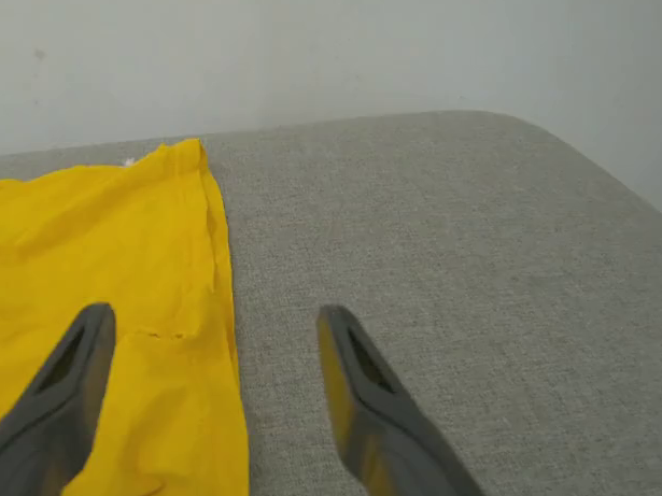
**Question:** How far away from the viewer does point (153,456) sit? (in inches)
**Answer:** 7 inches

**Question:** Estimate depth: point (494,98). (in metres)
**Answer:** 0.63 metres

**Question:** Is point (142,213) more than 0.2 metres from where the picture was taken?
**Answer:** Yes

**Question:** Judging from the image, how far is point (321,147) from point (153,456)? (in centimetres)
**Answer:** 29 centimetres

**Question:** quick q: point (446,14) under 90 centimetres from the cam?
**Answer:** Yes

